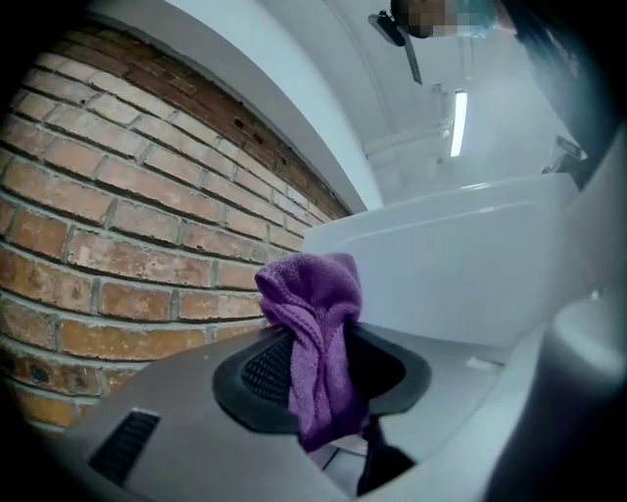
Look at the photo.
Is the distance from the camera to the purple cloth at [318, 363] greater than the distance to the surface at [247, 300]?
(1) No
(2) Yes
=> (1) No
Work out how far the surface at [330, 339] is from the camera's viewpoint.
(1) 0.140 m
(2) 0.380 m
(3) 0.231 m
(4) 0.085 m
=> (4) 0.085 m
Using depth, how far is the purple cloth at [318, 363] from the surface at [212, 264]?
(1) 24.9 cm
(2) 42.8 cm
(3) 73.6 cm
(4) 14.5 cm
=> (1) 24.9 cm
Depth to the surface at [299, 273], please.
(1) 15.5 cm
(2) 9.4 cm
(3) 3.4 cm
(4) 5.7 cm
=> (2) 9.4 cm
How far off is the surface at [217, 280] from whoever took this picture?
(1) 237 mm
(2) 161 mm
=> (1) 237 mm
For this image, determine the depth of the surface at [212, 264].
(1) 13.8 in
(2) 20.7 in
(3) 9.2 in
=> (3) 9.2 in
